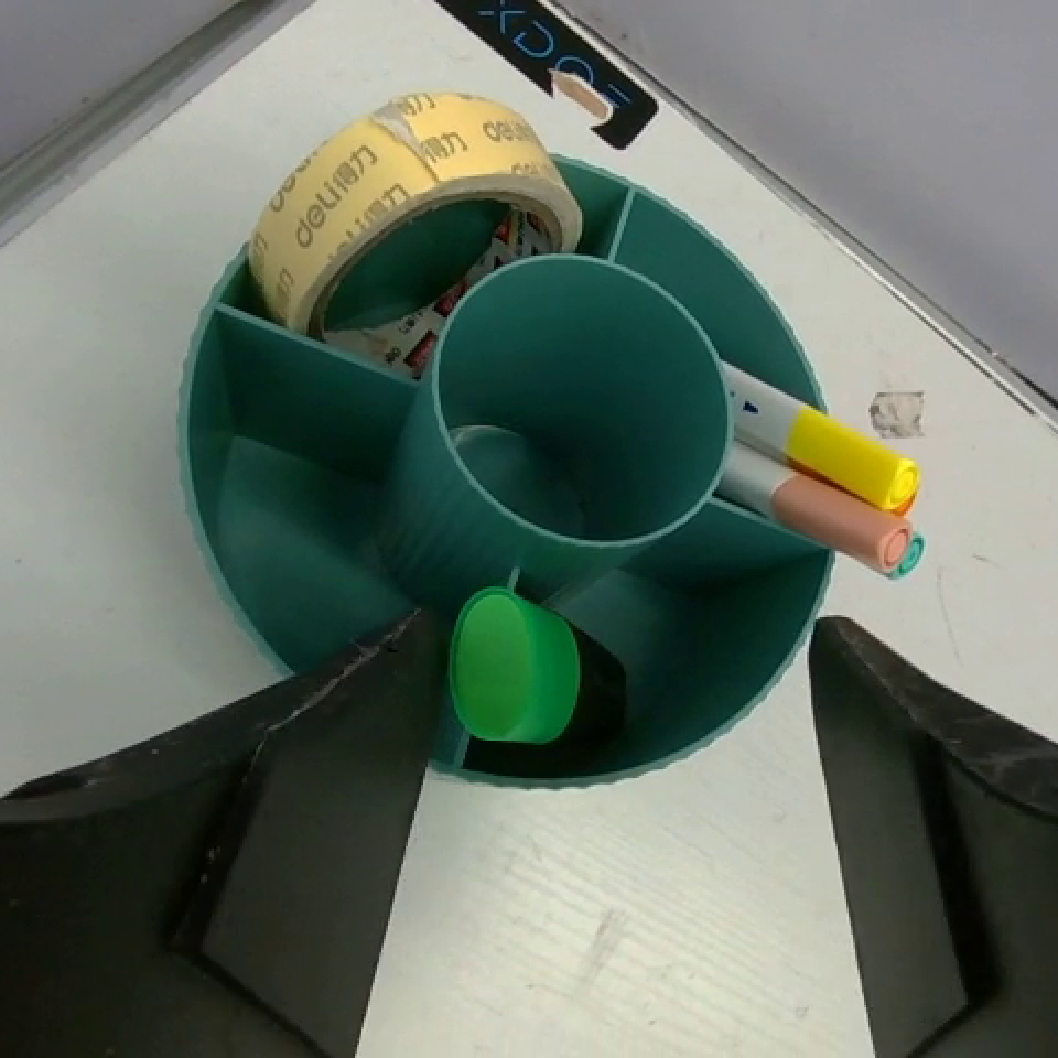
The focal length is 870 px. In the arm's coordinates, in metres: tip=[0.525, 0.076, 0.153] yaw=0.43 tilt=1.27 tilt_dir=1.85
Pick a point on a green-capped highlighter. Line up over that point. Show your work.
Green-capped highlighter: pixel (534, 682)
Going straight down, the gripper lands at: (583, 655)
Offset right in the picture ≈ -0.013 m
Offset up in the picture ≈ -0.007 m
Picture right, in the arm's axes = (cos(yaw), sin(yaw)) = (cos(0.43), sin(0.43)) = (0.909, 0.417)
Picture up, in the arm's axes = (-sin(yaw), cos(yaw)) = (-0.417, 0.909)
Move = offset right * picture right + offset up * picture up = -0.013 * (0.909, 0.417) + (-0.007) * (-0.417, 0.909) = (-0.009, -0.012) m
New position = tip + move = (0.525, 0.076) + (-0.009, -0.012) = (0.516, 0.064) m
Distance to move = sqrt((-0.009)^2 + (-0.012)^2) = 0.015 m
Lined up before the move (within 0.02 m)? 0.015 < 0.02, so yes
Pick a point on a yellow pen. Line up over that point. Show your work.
Yellow pen: pixel (818, 446)
Going straight down, the gripper lands at: (583, 655)
Offset right in the picture ≈ 0.051 m
Offset up in the picture ≈ 0.051 m
Picture right, in the arm's axes = (cos(yaw), sin(yaw)) = (cos(0.43), sin(0.43)) = (0.909, 0.417)
Picture up, in the arm's axes = (-sin(yaw), cos(yaw)) = (-0.417, 0.909)
Move = offset right * picture right + offset up * picture up = 0.051 * (0.909, 0.417) + 0.051 * (-0.417, 0.909) = (0.025, 0.068) m
New position = tip + move = (0.525, 0.076) + (0.025, 0.068) = (0.550, 0.144) m
Distance to move = sqrt(0.025^2 + 0.068^2) = 0.072 m
Lined up before the move (within 0.02 m)? 0.072 >= 0.02, so no
